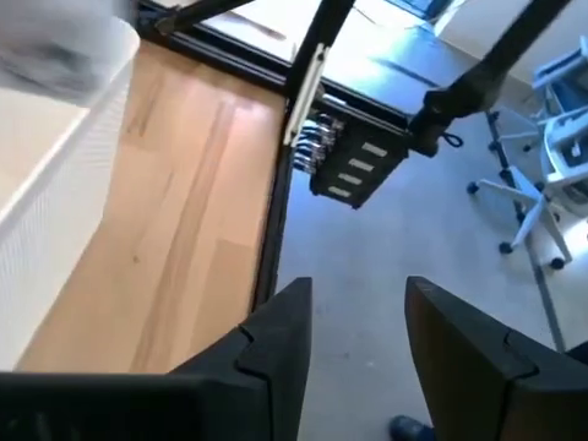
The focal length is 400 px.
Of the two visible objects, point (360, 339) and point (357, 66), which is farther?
point (357, 66)

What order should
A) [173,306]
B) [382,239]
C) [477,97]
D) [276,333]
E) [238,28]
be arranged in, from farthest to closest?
[382,239]
[238,28]
[477,97]
[173,306]
[276,333]

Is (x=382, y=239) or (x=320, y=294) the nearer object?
(x=320, y=294)

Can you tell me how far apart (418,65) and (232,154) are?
2.51m

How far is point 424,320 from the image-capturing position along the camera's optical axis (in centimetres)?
8.6

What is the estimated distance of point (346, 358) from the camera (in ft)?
4.30

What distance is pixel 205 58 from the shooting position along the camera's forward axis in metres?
0.61

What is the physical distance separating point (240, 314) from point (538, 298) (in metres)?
1.91

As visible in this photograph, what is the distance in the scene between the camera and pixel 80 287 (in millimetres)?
378

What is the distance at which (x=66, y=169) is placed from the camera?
241mm

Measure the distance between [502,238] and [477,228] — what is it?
0.556ft

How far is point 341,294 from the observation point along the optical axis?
144.1cm

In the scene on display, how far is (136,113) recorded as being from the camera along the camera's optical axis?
51.8 centimetres

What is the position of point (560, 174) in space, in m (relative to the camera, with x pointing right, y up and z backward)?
(1.118, 0.193, -1.610)

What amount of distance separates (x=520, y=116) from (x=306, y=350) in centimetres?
300.7

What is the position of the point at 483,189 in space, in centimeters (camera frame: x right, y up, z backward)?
(105.2, 17.3, -215.8)

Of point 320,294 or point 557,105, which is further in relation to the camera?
point 557,105

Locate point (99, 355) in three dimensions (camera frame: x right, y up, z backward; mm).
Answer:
(-171, -120, -353)

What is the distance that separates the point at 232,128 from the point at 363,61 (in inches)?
81.49

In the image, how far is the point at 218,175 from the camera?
0.52 meters

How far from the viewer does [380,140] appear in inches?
26.76

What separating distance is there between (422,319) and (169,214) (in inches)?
16.05

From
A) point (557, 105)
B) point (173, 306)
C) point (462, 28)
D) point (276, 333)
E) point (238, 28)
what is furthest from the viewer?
point (462, 28)
